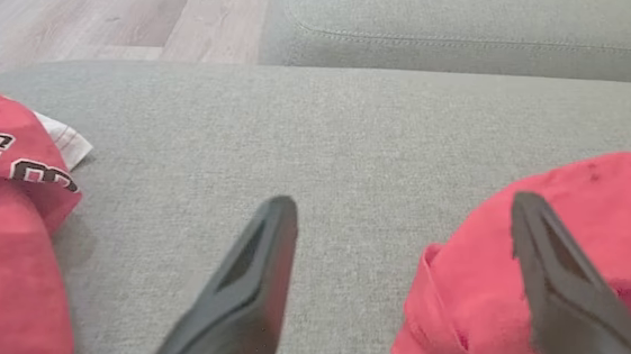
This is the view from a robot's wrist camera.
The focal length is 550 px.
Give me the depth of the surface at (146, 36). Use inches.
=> Roughly 53 inches
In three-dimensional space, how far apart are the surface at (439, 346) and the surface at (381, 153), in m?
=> Roughly 0.16 metres
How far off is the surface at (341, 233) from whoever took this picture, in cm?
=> Roughly 29 centimetres
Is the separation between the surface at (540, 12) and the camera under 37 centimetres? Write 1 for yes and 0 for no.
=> 0
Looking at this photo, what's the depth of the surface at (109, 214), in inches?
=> Roughly 12 inches
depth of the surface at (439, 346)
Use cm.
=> Roughly 19 centimetres
